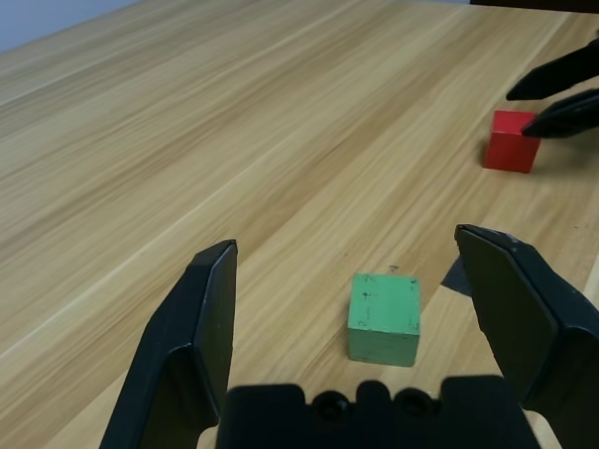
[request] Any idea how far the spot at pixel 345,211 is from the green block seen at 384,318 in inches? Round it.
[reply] 5
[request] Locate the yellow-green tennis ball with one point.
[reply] Can't see any yellow-green tennis ball.
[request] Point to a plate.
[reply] Not found.
